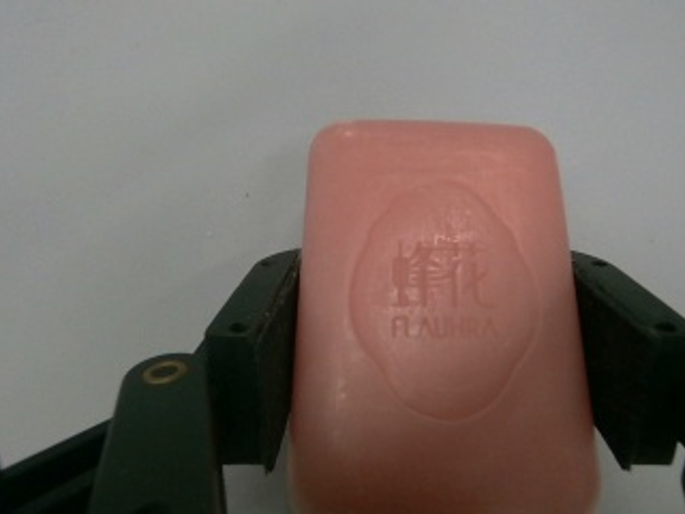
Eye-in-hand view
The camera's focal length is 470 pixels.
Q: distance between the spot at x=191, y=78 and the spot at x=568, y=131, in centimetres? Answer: About 10.6 cm
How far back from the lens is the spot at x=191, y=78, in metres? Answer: About 0.135 m
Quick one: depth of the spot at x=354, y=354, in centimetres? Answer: About 7.3 cm
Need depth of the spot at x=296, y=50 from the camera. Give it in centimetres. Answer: About 13.6 cm
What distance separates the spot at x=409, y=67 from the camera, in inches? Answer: About 5.2 in
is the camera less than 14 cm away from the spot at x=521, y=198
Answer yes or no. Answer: Yes
